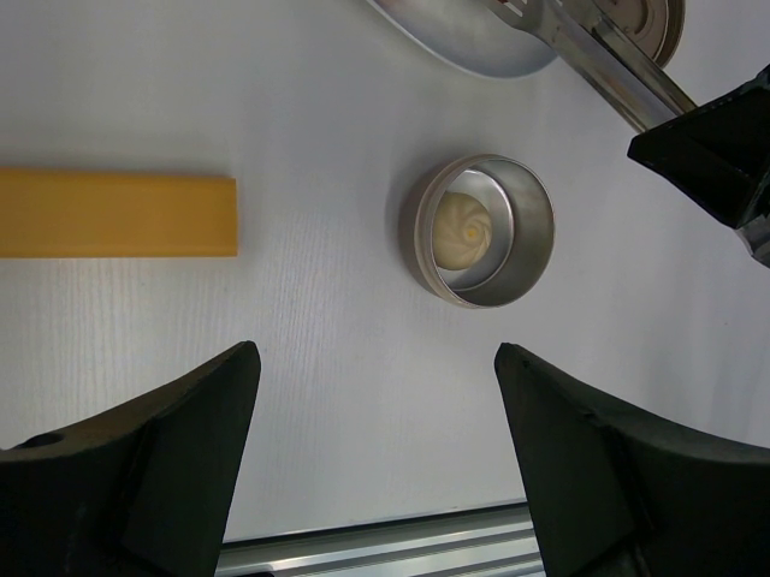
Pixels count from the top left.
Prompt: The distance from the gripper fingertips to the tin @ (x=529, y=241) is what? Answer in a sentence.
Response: The fingertips are 27.1 cm from the tin @ (x=529, y=241).

